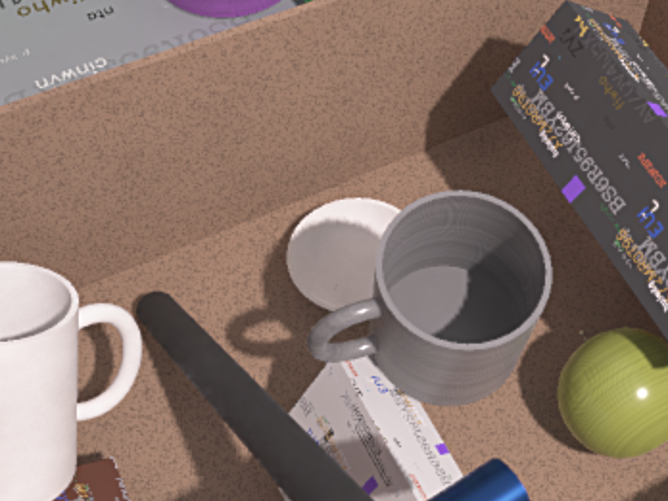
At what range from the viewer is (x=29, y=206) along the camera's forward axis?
576 mm

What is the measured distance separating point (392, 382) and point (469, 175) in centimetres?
22.8

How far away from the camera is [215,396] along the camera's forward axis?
488 millimetres

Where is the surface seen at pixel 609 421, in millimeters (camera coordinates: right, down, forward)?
(152, 94, 516)

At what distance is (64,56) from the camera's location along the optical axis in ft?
2.550

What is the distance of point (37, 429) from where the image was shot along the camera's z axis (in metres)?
0.481

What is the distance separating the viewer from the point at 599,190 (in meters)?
0.520

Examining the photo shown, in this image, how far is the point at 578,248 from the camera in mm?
652

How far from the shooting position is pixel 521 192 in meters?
0.681

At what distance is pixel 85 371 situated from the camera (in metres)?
0.620

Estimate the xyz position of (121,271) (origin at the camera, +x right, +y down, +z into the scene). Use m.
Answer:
(-0.139, 0.014, 0.659)

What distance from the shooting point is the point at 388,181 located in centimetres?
69.2

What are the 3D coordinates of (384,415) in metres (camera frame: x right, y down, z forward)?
(0.027, 0.085, 0.494)

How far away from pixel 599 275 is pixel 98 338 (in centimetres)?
33.1
